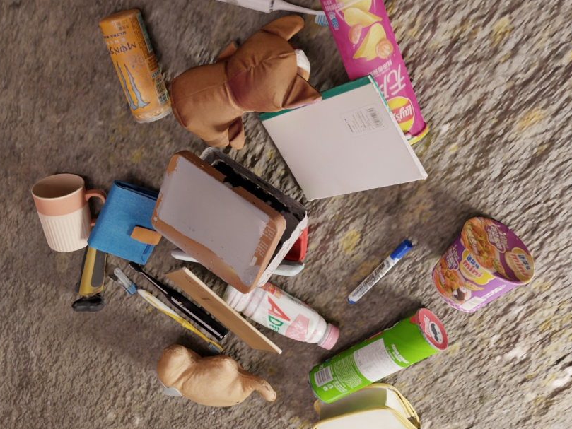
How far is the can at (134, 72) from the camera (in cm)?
90.0
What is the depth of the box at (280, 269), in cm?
99.3
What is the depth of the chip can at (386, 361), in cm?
104.9
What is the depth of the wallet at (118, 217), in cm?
104.8
